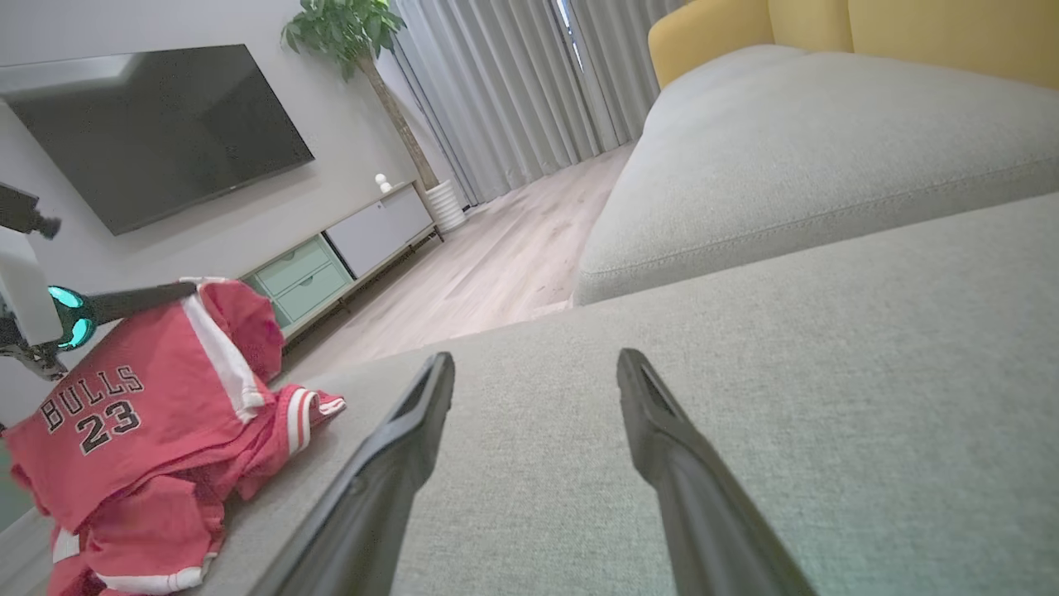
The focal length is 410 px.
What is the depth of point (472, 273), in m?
2.030
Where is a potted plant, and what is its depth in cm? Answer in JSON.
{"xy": [347, 24], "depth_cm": 267.1}
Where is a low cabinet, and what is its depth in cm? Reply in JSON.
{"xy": [356, 248], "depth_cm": 236.6}
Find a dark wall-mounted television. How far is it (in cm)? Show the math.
Position in the image: (157, 124)
Endpoints: (129, 55), (188, 208)
Size in pixels = sqrt((188 - 129)^2 + (208 - 55)^2) = 164 px
True size ≈ 76.1 cm
Distance from the camera = focal length * true size / size in pixels = 410 * 76.1 / 164 = 190.2 cm
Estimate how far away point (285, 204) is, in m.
2.445
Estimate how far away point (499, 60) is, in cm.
326.1
